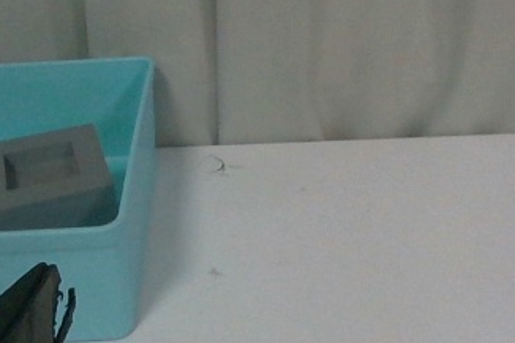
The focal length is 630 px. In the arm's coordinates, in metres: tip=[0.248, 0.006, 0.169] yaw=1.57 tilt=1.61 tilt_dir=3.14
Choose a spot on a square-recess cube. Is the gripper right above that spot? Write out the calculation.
Square-recess cube: at (45, 179)
Where the gripper would land: below the picture
Error right in the picture ≈ -0.154 m
Error up in the picture ≈ 0.303 m
Picture right, in the arm's axes = (cos(yaw), sin(yaw)) = (cos(1.57), sin(1.57)) = (0.001, 1.000)
Picture up, in the arm's axes = (-sin(yaw), cos(yaw)) = (-1.000, 0.001)
Move = error right × picture right + error up × picture up = -0.154 × (0.001, 1.000) + 0.303 × (-1.000, 0.001) = (-0.303, -0.154) m
Goal = tip + move = (0.248, 0.006) + (-0.303, -0.154) = (-0.055, -0.148) m
Length of the move = √((-0.303)² + (-0.154)²) = 0.340 m
Lined up (within 0.02 m)? 0.340 ≥ 0.02, so no
